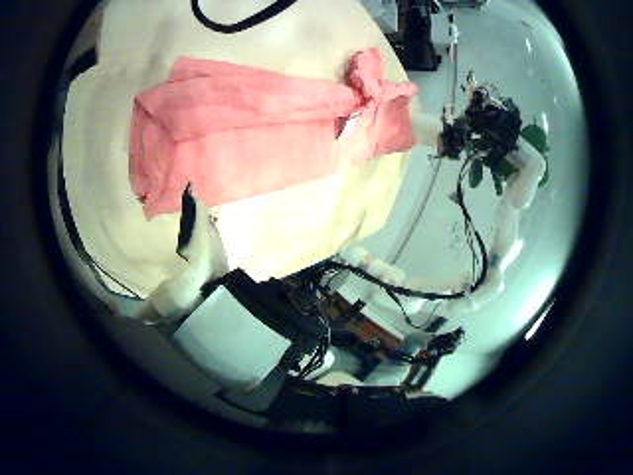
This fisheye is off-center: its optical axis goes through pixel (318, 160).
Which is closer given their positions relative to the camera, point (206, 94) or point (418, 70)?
point (206, 94)

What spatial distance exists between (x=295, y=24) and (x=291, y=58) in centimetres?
6.2

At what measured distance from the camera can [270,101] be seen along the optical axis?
0.586 feet

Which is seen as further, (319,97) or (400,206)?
(400,206)

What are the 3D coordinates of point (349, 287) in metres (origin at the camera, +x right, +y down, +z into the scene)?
(0.357, 1.506, 1.400)

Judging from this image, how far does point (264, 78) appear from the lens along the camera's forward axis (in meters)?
0.166

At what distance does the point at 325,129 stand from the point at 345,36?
0.211 m

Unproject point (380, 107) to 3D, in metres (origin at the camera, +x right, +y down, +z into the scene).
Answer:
(0.167, -0.141, 0.373)

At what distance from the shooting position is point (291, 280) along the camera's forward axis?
1.579 ft

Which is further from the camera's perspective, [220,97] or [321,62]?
[321,62]

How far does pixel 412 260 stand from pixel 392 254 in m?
0.198

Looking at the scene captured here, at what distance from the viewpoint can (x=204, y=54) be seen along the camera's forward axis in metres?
0.128

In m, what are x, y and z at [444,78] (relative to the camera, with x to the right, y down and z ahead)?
(1.141, -0.749, 0.984)

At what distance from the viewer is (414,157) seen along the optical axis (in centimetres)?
114.8

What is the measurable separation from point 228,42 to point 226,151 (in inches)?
5.71

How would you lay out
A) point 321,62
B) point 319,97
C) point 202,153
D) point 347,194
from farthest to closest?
point 347,194, point 321,62, point 319,97, point 202,153

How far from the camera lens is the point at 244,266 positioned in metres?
0.259

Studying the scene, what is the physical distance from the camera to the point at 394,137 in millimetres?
401

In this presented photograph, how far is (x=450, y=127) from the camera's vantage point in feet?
0.918

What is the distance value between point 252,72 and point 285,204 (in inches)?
9.37

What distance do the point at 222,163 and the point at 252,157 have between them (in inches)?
1.63

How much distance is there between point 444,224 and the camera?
3.026 ft

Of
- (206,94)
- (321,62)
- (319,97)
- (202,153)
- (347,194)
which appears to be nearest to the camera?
(206,94)
